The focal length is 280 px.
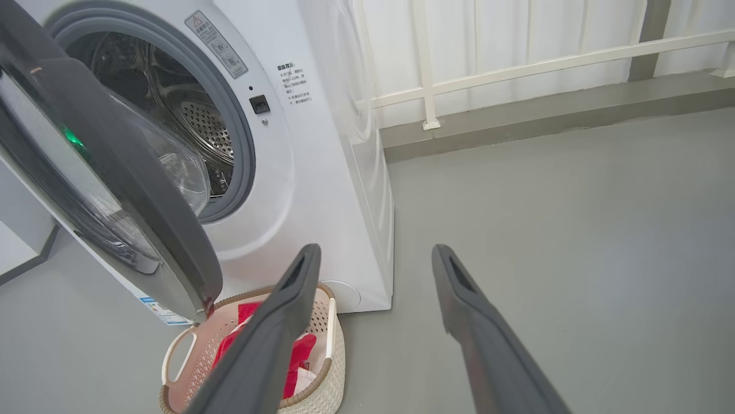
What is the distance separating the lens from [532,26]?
104.6 cm

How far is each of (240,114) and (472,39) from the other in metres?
1.110

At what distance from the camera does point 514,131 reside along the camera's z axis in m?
1.117

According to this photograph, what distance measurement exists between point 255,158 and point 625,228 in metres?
0.820

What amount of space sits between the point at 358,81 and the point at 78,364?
3.389ft

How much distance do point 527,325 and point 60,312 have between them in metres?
1.469

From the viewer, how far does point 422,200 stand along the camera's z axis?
0.949 meters

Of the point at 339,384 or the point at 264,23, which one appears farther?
the point at 339,384

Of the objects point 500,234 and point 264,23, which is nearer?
point 264,23

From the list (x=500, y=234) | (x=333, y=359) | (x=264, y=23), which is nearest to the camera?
(x=264, y=23)

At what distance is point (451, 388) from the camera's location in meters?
0.477

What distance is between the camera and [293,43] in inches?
12.45

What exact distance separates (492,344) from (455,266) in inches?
1.25

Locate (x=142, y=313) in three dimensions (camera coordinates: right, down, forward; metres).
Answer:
(-0.680, 0.251, 0.836)

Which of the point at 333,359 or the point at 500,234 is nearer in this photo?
the point at 333,359

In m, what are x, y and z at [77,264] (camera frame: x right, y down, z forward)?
(-1.306, 0.153, 1.219)

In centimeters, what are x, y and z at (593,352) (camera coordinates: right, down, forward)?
(38.4, 20.6, 46.6)

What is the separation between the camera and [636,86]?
1102 mm

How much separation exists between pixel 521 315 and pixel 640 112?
3.488 feet

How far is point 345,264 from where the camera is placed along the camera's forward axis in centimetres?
52.8

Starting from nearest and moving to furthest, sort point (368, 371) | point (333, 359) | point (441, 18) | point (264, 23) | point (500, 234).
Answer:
point (264, 23) → point (333, 359) → point (368, 371) → point (500, 234) → point (441, 18)

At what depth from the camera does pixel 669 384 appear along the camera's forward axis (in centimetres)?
39.8

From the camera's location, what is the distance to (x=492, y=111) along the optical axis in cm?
125.3
